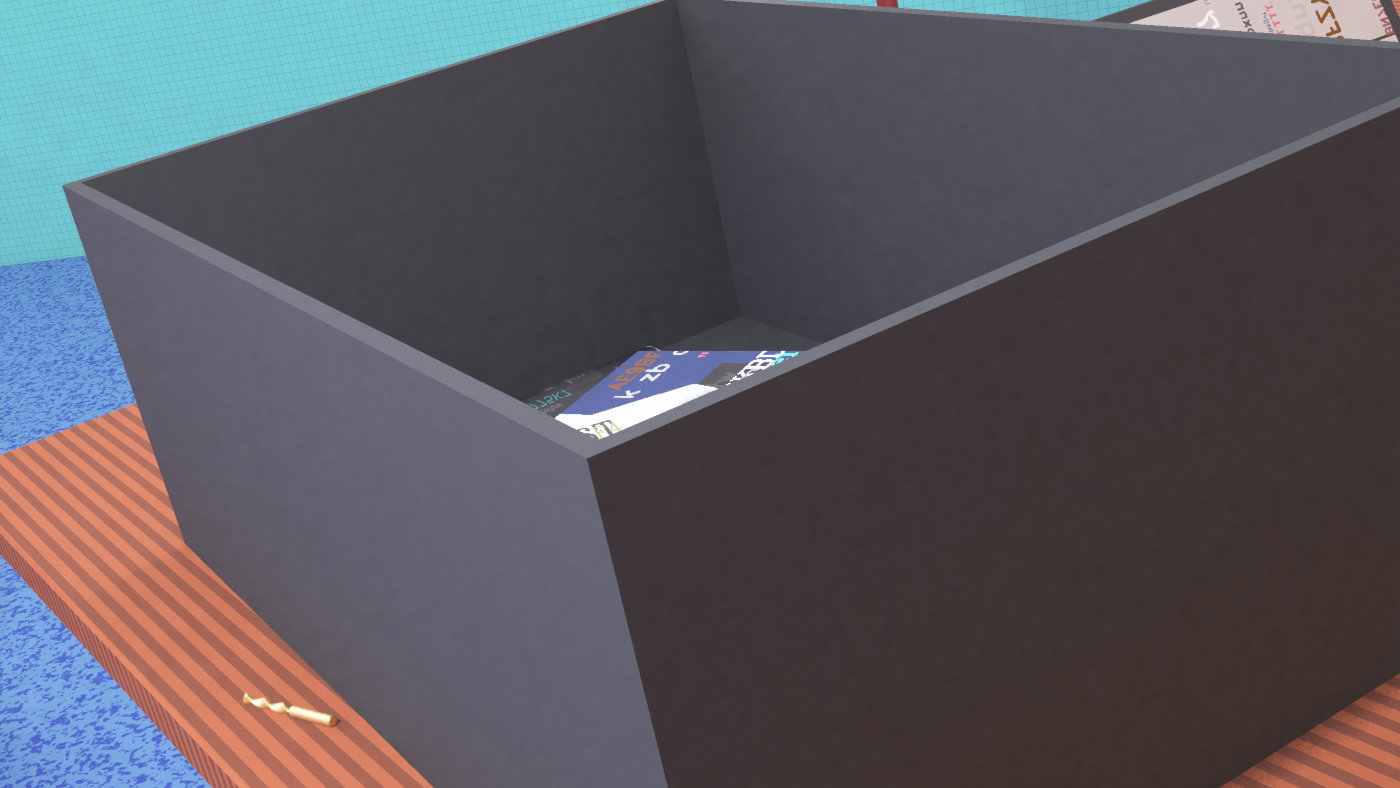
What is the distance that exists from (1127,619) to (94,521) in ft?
2.39

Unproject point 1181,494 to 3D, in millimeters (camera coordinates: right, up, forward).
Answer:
(163, -34, 615)

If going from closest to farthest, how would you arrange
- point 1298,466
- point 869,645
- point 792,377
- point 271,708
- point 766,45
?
point 792,377 < point 869,645 < point 1298,466 < point 271,708 < point 766,45

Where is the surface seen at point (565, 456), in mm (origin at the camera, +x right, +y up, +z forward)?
(-37, -17, 501)

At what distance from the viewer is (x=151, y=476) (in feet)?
3.86

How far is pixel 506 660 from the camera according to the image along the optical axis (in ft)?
2.02

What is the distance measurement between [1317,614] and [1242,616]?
0.04 m

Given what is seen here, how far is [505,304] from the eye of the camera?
3.706 feet

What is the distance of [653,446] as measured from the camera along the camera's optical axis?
49.9 cm

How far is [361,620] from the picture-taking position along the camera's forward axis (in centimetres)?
76.7

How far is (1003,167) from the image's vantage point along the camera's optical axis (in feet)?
3.05

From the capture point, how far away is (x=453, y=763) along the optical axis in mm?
724

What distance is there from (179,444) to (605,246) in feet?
1.03

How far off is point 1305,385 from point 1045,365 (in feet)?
0.41

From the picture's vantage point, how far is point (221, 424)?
0.86m

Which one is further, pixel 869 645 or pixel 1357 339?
pixel 1357 339

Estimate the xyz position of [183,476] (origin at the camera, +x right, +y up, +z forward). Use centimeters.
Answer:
(-28.1, -4.5, 99.0)

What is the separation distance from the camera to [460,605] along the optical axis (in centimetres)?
63.7

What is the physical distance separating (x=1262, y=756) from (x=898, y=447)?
0.23 m

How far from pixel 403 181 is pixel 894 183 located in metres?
0.29

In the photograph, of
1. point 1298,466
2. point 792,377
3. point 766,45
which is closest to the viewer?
point 792,377

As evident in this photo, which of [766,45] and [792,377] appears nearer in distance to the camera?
[792,377]

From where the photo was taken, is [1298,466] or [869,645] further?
[1298,466]
